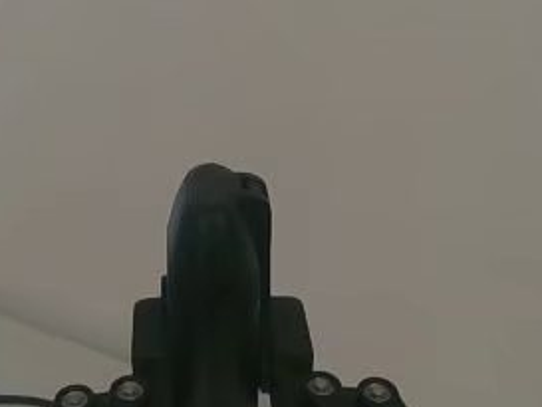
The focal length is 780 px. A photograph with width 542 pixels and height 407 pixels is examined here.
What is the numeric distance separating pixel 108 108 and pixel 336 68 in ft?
0.61

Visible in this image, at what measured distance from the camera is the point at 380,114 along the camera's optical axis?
488 millimetres

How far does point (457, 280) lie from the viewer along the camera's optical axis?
49.5 cm

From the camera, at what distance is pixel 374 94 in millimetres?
486

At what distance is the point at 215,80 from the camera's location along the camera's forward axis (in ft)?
1.75

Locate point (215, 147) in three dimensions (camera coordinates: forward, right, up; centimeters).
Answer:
(54.5, -4.0, 3.9)

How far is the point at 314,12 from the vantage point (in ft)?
1.60

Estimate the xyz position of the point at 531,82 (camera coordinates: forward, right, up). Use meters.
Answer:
(0.446, 0.142, 0.067)

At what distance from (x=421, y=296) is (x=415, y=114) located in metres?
0.12

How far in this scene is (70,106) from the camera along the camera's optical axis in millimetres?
595

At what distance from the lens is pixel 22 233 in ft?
2.15

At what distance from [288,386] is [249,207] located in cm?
3.5

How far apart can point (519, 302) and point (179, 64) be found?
267 millimetres

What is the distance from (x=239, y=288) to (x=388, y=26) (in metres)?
0.35

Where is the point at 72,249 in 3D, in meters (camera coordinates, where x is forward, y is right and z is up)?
(0.632, -0.163, -0.037)

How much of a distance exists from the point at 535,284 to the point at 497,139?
0.09 metres

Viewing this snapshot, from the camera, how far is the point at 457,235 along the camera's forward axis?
0.49 metres

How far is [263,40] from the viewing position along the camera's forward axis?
1.672 feet
